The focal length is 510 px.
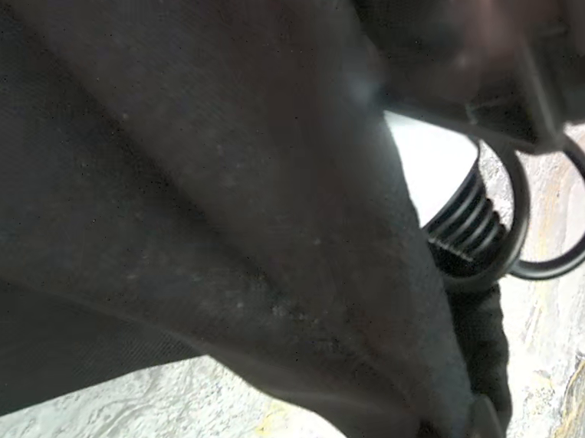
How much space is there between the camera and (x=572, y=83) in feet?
0.248

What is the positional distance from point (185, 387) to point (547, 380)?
0.606ft

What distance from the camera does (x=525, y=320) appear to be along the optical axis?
280 mm

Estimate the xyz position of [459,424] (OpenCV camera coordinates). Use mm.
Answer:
(27, 31, 85)

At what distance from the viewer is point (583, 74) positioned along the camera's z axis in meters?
0.074

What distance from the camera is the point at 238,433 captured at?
26.6 centimetres

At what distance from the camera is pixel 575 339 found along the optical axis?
282mm

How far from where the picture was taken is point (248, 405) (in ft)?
0.875

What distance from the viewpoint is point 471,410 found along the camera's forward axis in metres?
0.088

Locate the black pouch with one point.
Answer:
(48, 37)

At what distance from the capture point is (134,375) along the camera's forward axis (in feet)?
0.869

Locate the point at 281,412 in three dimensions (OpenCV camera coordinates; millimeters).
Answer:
(-1, 82, 268)
